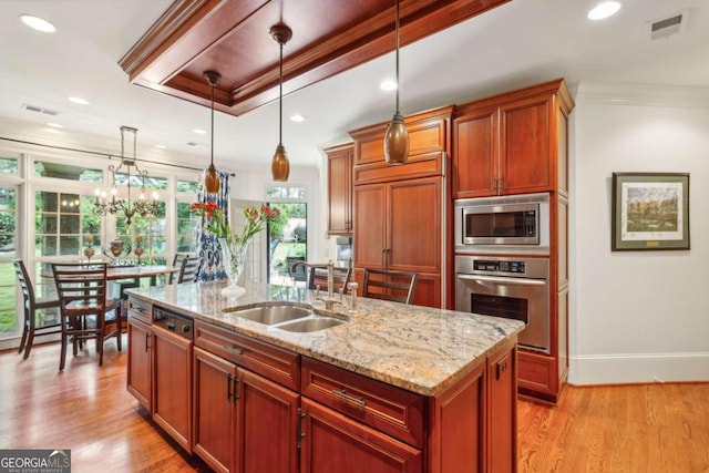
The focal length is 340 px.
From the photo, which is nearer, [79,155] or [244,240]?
[244,240]

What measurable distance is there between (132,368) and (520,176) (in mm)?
3385

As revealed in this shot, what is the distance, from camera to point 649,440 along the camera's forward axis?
2.24 metres

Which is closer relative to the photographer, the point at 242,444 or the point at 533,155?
the point at 242,444

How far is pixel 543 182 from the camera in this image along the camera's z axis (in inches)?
104

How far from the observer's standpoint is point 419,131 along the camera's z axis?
3.22 meters

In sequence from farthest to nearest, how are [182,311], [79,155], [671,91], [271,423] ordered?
[79,155] > [671,91] > [182,311] > [271,423]

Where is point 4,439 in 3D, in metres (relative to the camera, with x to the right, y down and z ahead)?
(-2.28, 1.32, 2.22)

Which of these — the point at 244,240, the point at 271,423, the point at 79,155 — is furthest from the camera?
the point at 79,155

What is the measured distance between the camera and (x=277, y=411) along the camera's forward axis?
1.45m

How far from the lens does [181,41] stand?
2.02 m

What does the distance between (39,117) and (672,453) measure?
6.34m

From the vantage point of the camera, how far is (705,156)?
3057 millimetres

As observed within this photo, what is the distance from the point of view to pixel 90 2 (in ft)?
6.23

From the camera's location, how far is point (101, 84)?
2.94 meters

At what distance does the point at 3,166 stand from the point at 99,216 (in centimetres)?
105

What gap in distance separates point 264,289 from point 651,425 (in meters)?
2.96

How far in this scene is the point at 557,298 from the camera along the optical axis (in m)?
2.65

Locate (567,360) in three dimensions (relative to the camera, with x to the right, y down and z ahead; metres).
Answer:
(1.91, 1.11, 3.05)

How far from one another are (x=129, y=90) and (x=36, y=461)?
284 cm

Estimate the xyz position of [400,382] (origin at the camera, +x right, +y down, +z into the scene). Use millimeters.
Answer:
(138, 439, 1021)

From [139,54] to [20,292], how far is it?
355 centimetres
